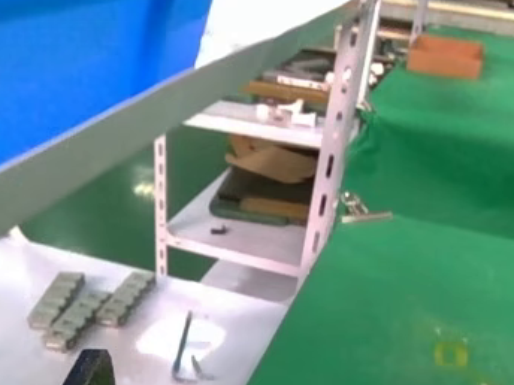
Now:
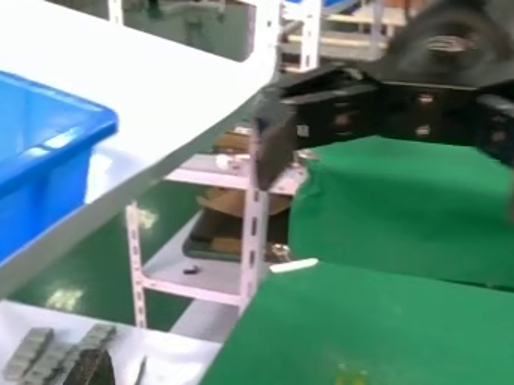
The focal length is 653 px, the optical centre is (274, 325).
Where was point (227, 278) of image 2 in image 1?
[259, 241]
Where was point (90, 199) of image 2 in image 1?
[199, 63]
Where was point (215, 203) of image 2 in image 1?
[245, 162]
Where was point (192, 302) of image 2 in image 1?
[217, 265]
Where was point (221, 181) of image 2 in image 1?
[262, 131]
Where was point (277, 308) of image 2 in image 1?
[353, 261]
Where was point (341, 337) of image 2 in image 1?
[432, 299]
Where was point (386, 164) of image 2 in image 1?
[451, 120]
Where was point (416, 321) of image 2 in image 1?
out of view
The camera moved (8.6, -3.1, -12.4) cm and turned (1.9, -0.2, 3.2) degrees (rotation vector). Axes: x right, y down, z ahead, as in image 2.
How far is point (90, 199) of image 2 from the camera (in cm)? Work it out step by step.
Match in image 1: (199, 63)
Lens distortion: small
Corrected for the turn = (199, 63) rotated by (-1.9, 0.2, -3.2) degrees = (189, 92)
Shift in y = 92 - 199 = -107 px
Pixels from centre = 92 - 325 = -233 px
Depth = (focal length · move down - pixels from centre · move ahead) / shift = (653 · (-3.1) - (-233) · (-12.4)) / (-107) = (-2024.3 - 2889.2) / (-107) = -4913.5 / (-107) = 45.9 cm
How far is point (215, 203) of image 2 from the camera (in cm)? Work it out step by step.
Match in image 1: (245, 162)
Lens distortion: small
Corrected for the turn = (245, 162) rotated by (-1.9, 0.2, -3.2) degrees = (239, 187)
Shift in x = 239 - 215 = 24 px
Pixels from centre = 239 - 274 = -35 px
Depth = (focal length · move right - pixels from centre · move ahead) / shift = (653 · 8.6 - (-35) · (-12.4)) / 24 = (5615.8 - 434) / 24 = 5181.8 / 24 = 215.9 cm
